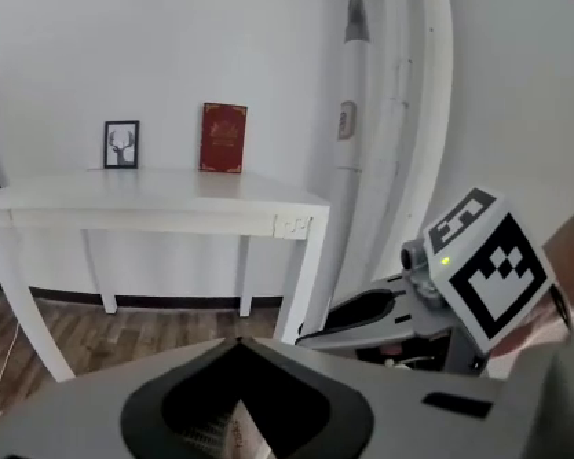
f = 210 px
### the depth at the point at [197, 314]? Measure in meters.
1.014

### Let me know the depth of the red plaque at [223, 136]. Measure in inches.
30.0

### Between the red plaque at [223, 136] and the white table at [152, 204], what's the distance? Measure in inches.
23.6

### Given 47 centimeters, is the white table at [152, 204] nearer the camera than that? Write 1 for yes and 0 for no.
1

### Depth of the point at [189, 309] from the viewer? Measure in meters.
1.013

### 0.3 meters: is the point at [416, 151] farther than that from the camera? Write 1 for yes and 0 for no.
1

